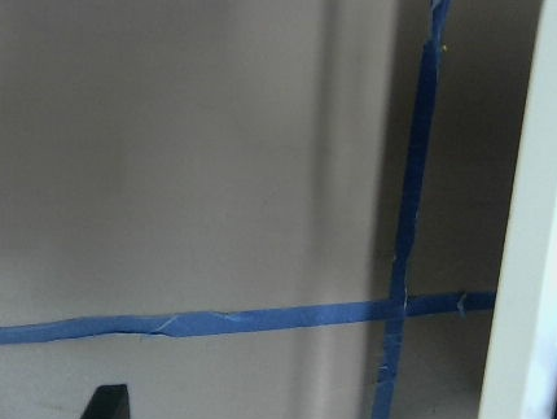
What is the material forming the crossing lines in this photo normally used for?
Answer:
It is normally used for marking out or masking off areas of a surface.
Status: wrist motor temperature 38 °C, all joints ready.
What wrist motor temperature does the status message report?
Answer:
The reported wrist motor temperature is 38 °C.
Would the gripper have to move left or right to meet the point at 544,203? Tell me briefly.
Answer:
It's right for the point at 544,203.
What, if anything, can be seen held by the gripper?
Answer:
Nothing visible
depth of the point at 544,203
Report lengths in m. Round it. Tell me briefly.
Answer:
Looks like 0.13 m.
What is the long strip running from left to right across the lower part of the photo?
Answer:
It is a strip of blue tape.
